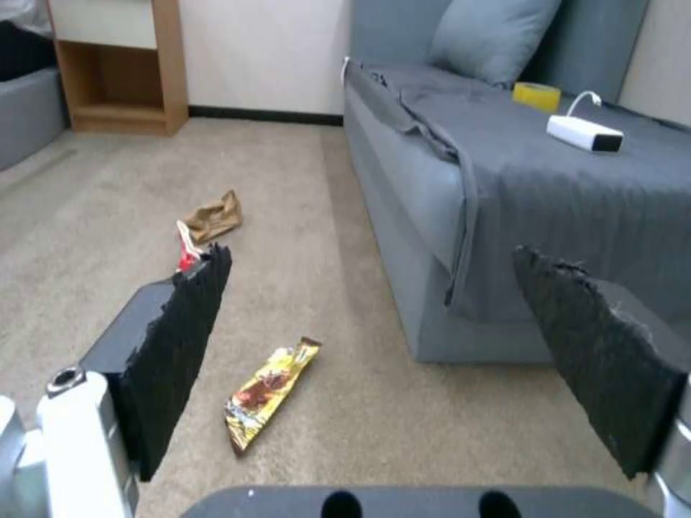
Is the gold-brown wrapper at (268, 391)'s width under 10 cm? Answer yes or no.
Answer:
Yes.
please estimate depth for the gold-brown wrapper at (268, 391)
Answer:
About 58.8 cm.
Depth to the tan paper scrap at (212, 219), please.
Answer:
About 95.5 cm.
